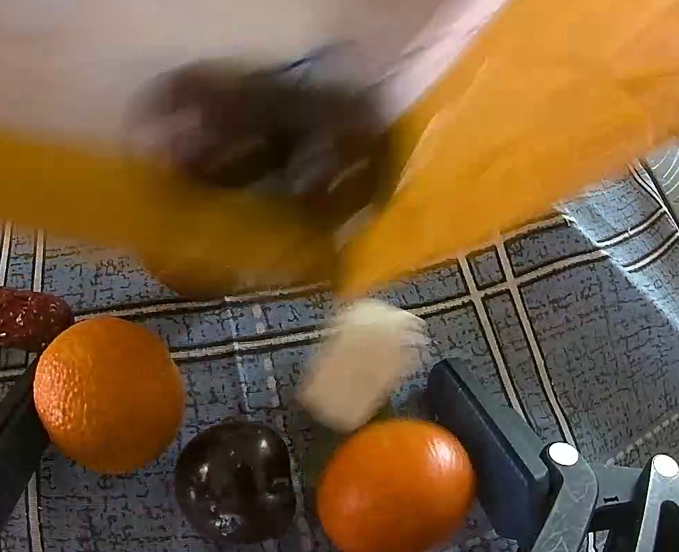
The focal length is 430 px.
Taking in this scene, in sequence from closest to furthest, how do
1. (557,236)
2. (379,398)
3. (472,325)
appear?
(379,398) < (472,325) < (557,236)

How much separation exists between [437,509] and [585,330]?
0.09 metres

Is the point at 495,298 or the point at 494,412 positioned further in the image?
the point at 495,298

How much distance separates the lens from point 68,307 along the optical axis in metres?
0.11

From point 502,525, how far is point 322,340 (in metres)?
0.07

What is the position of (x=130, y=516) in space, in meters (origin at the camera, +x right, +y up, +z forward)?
(-0.048, -0.063, 0.087)

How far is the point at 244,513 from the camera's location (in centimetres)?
8.0

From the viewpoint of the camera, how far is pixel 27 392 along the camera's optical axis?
0.08m

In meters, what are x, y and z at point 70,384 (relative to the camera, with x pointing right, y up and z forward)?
(-0.053, -0.024, 0.073)

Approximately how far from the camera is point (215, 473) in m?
0.08

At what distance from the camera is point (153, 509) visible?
0.09 metres

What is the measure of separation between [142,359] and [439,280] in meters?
0.10

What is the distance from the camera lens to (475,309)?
13.7 cm

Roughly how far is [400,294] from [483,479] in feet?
0.21

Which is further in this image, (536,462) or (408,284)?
(408,284)

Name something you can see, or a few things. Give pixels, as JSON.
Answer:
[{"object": "tilted yellow-rimmed tray", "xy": [603, 69]}]

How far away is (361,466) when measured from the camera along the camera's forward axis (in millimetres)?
81

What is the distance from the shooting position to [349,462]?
0.08 metres
